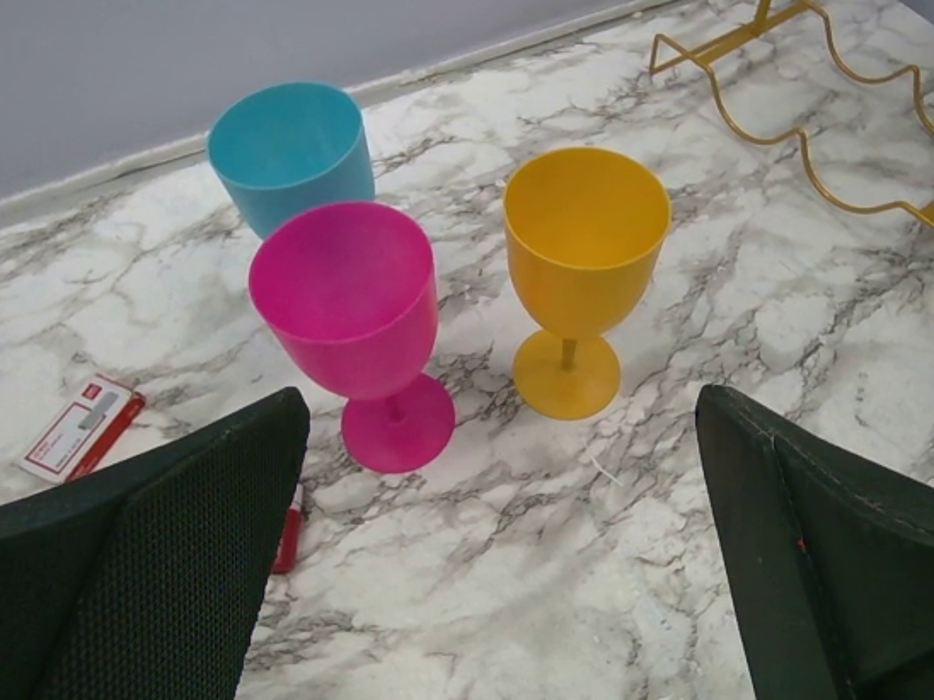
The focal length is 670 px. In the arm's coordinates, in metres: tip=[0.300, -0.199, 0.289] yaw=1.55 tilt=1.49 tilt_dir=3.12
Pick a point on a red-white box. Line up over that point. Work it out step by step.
Red-white box: at (103, 407)
Going straight down, the gripper lands at: (517, 635)
Error right in the picture: about -0.269 m
Error up in the picture: about 0.131 m
Picture right, in the arm's axes = (cos(yaw), sin(yaw)) = (cos(1.55), sin(1.55)) = (0.021, 1.000)
Picture up, in the arm's axes = (-sin(yaw), cos(yaw)) = (-1.000, 0.021)
Move = error right * picture right + error up * picture up = -0.269 * (0.021, 1.000) + 0.131 * (-1.000, 0.021) = (-0.137, -0.266) m
Goal = tip + move = (0.300, -0.199) + (-0.137, -0.266) = (0.163, -0.465) m
Distance to move = sqrt((-0.137)^2 + (-0.266)^2) = 0.299 m
Lined up to begin with (within 0.02 m)? 0.299 >= 0.02, so no
